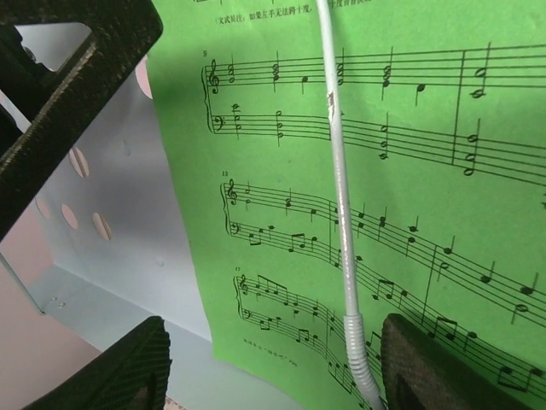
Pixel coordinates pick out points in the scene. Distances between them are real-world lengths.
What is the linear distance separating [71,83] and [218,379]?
15.7cm

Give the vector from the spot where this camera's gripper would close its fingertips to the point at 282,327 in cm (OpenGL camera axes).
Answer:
(0.3, -1.7, -6.0)

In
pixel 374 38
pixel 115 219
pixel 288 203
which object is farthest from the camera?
pixel 115 219

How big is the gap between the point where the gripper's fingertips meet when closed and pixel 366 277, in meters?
0.033

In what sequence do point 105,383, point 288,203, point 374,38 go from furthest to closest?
point 288,203, point 374,38, point 105,383

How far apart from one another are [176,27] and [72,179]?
0.146 metres

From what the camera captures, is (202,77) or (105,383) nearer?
(105,383)

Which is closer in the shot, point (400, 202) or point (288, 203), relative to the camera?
point (400, 202)

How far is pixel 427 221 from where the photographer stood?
0.285 ft

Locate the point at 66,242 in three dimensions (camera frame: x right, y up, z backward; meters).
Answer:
(-0.159, -0.029, -0.280)

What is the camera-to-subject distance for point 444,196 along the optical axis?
3.25 inches

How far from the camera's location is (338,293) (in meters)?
0.125

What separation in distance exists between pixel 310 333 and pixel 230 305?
0.140 feet

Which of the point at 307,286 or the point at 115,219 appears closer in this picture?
the point at 307,286

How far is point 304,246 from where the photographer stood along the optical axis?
128 millimetres

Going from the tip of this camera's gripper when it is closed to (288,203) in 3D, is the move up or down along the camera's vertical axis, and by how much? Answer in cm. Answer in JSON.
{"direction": "up", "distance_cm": 3.5}

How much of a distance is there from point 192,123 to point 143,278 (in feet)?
0.411

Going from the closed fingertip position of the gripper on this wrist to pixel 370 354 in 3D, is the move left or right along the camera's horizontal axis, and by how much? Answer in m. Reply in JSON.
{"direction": "right", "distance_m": 0.029}

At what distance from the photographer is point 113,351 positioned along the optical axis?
73 mm

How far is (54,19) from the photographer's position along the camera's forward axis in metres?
0.078

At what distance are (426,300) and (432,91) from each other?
51mm

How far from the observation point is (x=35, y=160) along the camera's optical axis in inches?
3.53

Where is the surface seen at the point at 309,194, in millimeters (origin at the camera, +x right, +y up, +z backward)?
(12, 3, -118)

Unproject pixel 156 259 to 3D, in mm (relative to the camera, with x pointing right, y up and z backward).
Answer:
(-65, -30, -204)

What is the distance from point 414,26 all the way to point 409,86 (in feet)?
0.040

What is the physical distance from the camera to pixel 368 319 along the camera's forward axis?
0.113 m

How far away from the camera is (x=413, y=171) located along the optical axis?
86 mm
